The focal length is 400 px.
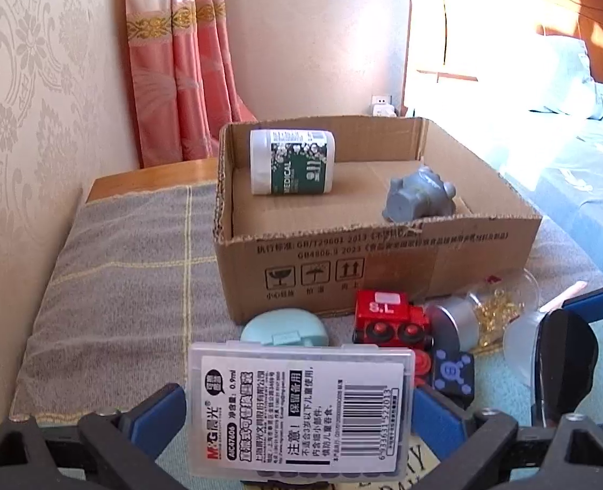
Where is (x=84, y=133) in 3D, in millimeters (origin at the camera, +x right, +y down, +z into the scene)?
(-320, -176, 521)

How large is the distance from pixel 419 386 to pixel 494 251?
19.2 cm

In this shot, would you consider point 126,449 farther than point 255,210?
No

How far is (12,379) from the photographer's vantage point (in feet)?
0.79

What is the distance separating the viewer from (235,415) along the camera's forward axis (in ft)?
0.43

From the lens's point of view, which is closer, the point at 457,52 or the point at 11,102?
the point at 11,102

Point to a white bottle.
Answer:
[293,163]

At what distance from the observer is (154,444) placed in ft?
0.35

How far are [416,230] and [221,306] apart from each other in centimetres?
15.9

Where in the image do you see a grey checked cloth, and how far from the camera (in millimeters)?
(126,256), 351 millimeters

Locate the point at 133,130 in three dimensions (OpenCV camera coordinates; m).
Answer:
(-0.395, -0.281, 0.870)

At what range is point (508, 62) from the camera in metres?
1.25

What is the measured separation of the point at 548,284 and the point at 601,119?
1.53m

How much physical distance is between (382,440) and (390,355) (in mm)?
31

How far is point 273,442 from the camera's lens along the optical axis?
12.8 centimetres

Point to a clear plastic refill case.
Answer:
[303, 407]

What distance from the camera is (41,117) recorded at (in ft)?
1.19

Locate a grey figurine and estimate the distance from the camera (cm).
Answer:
(421, 192), 34.1 cm

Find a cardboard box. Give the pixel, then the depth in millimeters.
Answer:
[411, 261], 280 millimeters

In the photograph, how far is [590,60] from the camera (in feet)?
4.38

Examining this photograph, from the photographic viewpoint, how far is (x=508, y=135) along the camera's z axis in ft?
3.19

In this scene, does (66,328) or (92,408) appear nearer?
(92,408)
